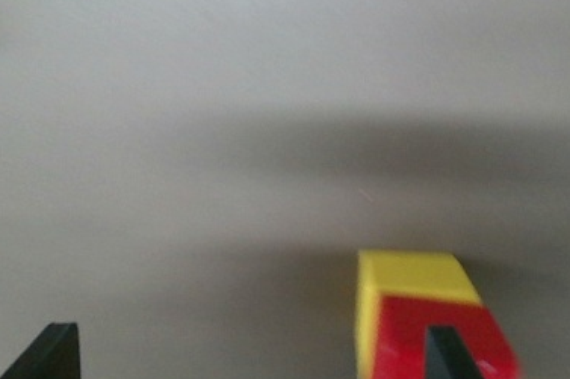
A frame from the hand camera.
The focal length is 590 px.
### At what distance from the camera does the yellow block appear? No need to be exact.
285 millimetres

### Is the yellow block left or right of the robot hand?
Right

